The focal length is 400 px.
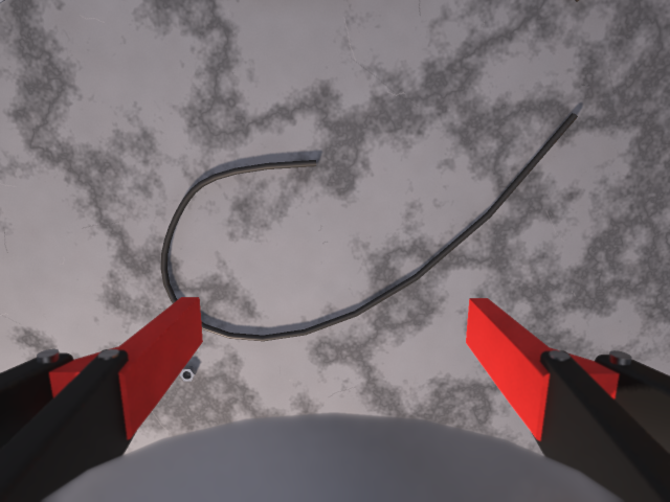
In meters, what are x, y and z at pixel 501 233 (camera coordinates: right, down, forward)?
(0.117, -0.012, 0.278)

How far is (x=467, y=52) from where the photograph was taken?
0.255 metres

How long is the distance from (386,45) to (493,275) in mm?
172

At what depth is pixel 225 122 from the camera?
267 mm

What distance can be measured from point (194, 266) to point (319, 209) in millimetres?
100

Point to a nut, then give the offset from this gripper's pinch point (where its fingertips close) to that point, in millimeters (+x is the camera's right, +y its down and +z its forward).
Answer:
(185, 375), offset (-113, 68, 151)

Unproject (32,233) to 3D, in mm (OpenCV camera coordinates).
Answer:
(-216, -12, 284)

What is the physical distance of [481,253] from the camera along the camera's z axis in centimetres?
28.1

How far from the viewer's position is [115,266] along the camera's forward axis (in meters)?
0.288

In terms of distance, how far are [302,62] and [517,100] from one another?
5.64 inches

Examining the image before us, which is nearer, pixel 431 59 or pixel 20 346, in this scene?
pixel 431 59

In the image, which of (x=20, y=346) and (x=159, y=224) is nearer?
(x=159, y=224)

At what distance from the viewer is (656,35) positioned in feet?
0.825

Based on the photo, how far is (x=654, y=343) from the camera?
0.958 feet

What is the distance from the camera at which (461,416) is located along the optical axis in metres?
0.307

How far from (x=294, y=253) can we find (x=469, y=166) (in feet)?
0.441

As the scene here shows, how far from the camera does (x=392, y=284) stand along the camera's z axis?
0.287 meters
